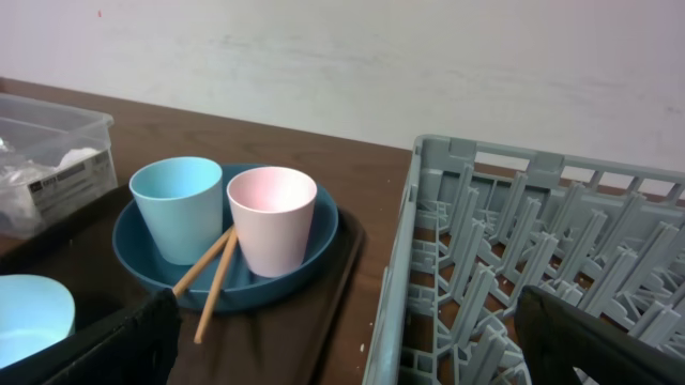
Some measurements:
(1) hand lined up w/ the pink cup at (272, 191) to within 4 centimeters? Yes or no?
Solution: no
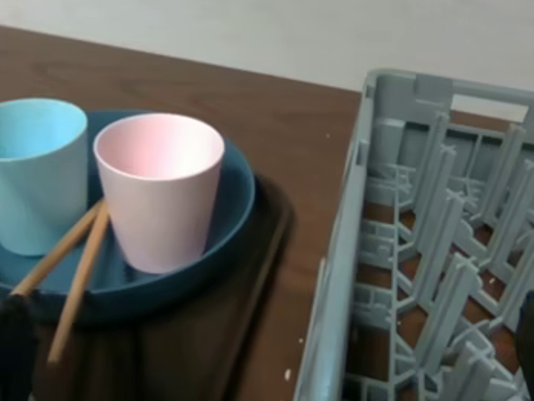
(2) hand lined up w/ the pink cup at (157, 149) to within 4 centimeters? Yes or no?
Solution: no
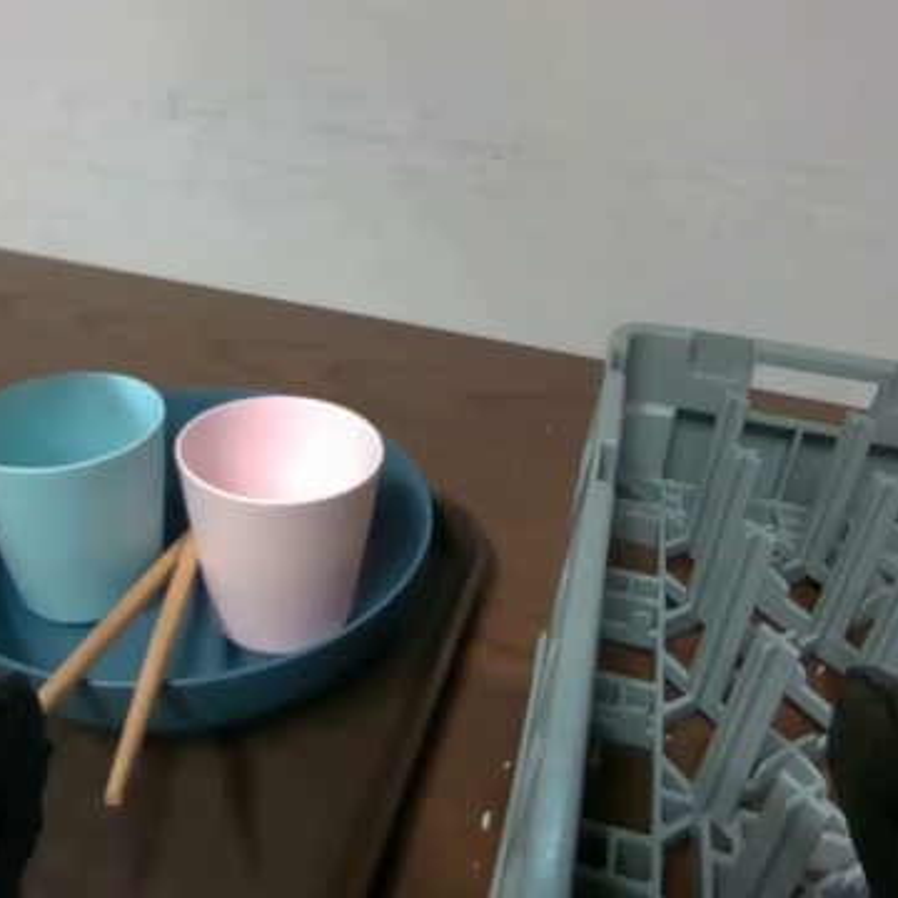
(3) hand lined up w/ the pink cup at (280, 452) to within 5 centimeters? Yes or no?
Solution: no
